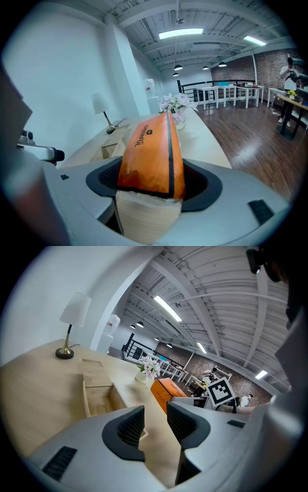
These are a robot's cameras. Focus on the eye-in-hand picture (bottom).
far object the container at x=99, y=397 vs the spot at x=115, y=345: spot at x=115, y=345
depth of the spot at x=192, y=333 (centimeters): 369.2
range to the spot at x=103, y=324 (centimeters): 94.5
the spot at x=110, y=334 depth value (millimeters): 1385
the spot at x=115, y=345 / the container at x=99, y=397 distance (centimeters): 546.0
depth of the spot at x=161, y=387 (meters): 0.257
